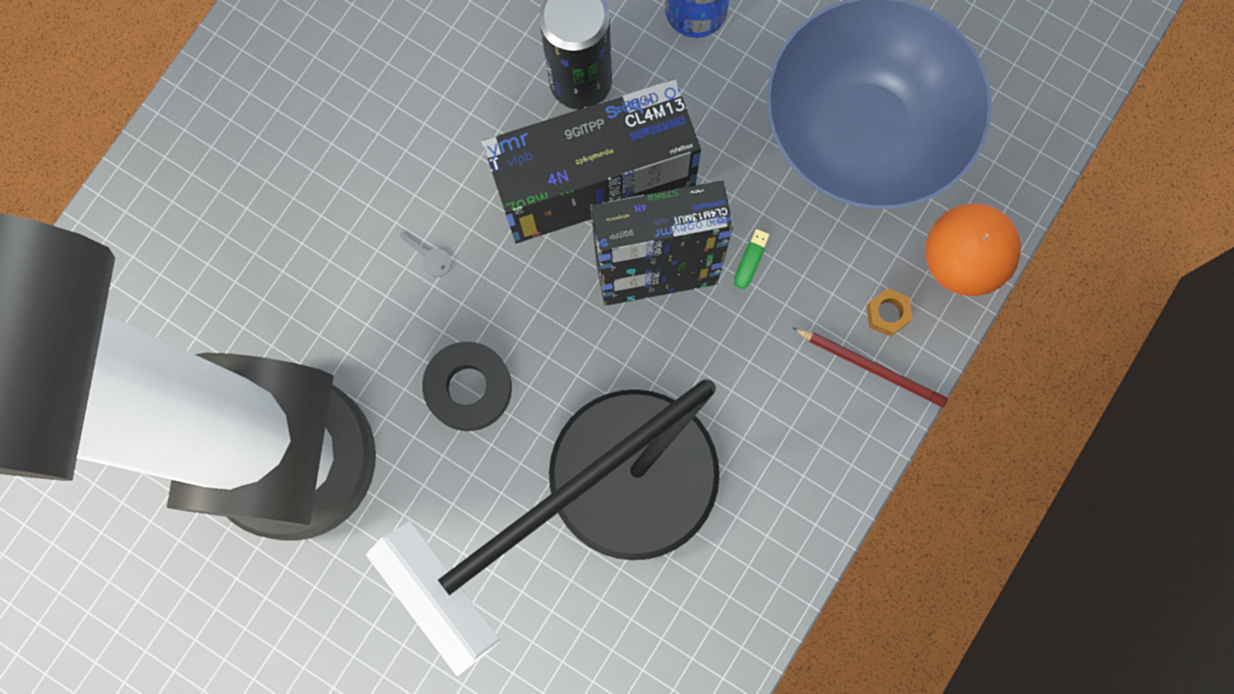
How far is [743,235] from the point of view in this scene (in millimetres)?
1108

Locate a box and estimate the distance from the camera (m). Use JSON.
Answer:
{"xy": [661, 242], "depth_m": 0.931}

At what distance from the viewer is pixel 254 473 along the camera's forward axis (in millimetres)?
891

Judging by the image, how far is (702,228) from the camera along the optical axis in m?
0.925

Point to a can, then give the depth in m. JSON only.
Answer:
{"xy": [576, 50], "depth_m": 1.002}

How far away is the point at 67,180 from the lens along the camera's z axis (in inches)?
81.81

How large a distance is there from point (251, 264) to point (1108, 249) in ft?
4.606

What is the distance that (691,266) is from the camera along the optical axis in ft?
3.342

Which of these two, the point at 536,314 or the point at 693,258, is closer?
the point at 693,258

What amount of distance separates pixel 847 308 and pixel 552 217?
25.1 cm

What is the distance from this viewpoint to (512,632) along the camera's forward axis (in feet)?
3.449

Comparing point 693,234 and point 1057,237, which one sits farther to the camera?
point 1057,237

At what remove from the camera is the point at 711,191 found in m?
0.930

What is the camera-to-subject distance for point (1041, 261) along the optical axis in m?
2.037

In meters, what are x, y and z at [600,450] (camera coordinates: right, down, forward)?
(-0.013, 0.082, 1.058)

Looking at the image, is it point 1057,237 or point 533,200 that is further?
point 1057,237

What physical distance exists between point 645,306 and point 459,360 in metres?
0.158

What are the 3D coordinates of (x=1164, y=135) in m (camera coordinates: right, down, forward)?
(0.843, -0.326, 2.072)

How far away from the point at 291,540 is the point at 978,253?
57.7 cm
